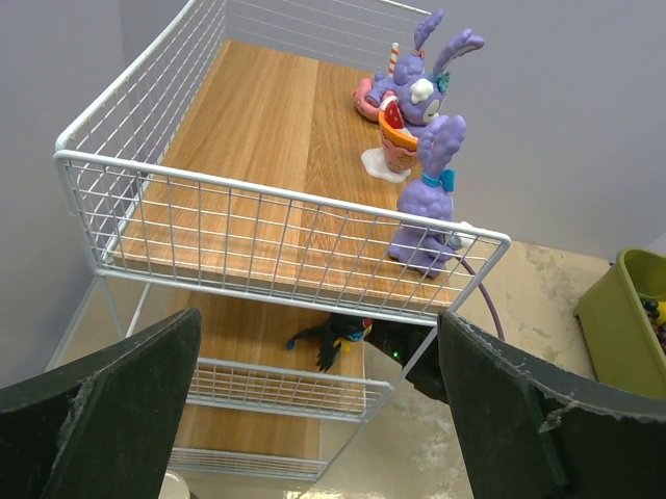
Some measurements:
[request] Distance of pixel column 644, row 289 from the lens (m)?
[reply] About 0.863 meters.
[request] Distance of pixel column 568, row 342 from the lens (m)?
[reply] About 0.812 meters.
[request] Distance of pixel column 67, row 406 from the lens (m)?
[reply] About 0.074 meters.
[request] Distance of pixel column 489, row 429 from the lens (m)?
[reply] About 0.098 meters.
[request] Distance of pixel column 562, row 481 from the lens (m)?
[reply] About 0.068 meters.
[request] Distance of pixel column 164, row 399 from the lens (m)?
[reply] About 0.117 meters.
